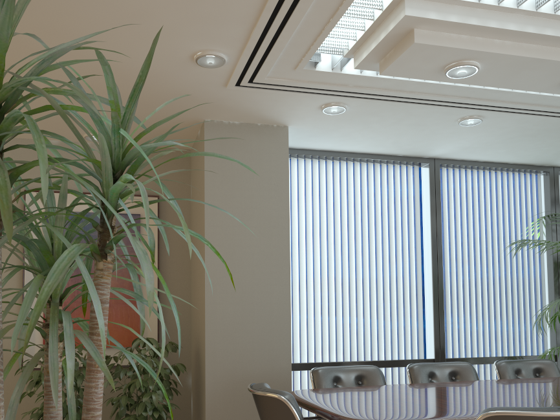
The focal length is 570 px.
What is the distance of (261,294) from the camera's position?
5.12m

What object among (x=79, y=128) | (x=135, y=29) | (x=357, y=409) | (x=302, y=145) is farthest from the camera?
(x=302, y=145)

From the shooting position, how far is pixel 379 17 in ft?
11.9

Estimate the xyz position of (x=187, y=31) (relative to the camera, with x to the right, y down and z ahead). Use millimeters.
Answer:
(-582, -1105, 3726)

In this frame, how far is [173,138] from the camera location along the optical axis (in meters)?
5.79

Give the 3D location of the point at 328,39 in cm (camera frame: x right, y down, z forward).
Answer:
(32, -113, 400)

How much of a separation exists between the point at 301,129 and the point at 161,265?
6.44 ft

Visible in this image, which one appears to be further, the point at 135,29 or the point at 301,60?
the point at 301,60

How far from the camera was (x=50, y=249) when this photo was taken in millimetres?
1342

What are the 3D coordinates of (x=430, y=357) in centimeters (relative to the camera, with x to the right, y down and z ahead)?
(169, 165, 629)

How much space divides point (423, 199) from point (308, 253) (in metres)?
1.57

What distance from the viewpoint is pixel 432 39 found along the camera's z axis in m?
3.57

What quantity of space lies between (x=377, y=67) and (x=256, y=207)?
1.76 metres

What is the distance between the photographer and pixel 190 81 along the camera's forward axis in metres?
4.46

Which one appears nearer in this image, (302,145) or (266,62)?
(266,62)

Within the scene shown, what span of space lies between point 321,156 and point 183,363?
263 cm

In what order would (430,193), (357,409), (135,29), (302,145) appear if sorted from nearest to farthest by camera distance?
(357,409)
(135,29)
(302,145)
(430,193)

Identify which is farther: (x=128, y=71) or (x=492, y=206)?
(x=492, y=206)

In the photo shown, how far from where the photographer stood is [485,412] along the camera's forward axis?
91.5 inches

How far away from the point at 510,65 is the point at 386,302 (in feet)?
10.2

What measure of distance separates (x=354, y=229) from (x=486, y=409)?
4.03m

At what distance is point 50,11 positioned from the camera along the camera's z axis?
3.46 m

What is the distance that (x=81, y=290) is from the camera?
138 centimetres
